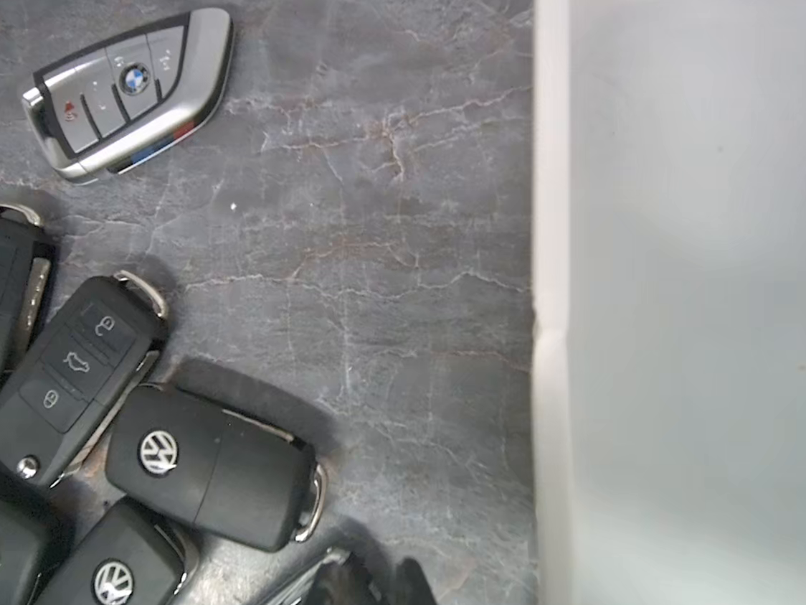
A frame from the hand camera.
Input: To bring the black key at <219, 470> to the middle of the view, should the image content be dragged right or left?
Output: right
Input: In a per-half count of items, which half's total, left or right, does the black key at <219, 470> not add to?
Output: right
